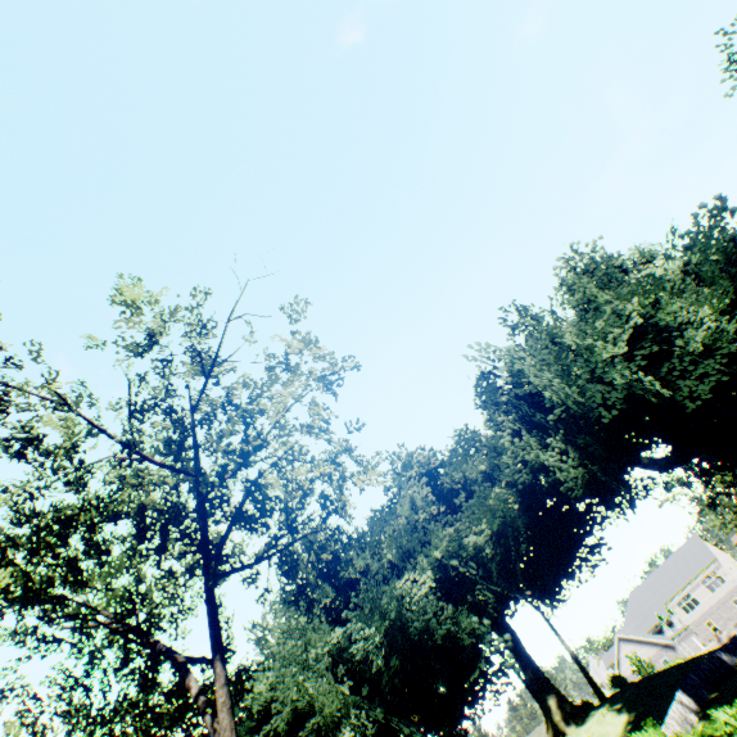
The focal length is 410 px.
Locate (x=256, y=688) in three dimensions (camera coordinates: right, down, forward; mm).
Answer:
(-7839, 22599, 28419)

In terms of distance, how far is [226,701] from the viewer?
41.9ft

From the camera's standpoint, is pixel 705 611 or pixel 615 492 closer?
pixel 615 492

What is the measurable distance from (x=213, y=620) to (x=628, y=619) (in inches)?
3082

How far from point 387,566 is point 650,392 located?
1070 inches

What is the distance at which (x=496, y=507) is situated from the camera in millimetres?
35286

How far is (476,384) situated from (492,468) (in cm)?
1517

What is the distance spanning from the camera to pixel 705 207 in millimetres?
22685

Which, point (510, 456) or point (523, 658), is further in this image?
point (523, 658)

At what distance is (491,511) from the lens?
35.7m

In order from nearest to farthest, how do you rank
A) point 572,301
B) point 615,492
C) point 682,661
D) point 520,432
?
point 615,492, point 520,432, point 572,301, point 682,661

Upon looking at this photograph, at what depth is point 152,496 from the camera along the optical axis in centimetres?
1669

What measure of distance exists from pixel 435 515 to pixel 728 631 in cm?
4040

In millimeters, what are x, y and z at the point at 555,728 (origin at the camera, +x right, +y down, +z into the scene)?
(16961, 32670, 35904)

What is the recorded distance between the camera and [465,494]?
45.7 meters

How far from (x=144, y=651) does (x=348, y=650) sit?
21.9 meters

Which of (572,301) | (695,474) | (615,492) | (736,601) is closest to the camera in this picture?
(615,492)

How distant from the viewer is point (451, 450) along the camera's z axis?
50.3m

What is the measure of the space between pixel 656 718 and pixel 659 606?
43.1 m

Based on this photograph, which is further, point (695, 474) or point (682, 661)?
point (695, 474)

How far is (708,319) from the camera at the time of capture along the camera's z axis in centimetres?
2032

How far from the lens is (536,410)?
2746 centimetres

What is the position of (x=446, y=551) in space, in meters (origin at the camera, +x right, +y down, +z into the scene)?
(6.70, 15.72, 34.50)
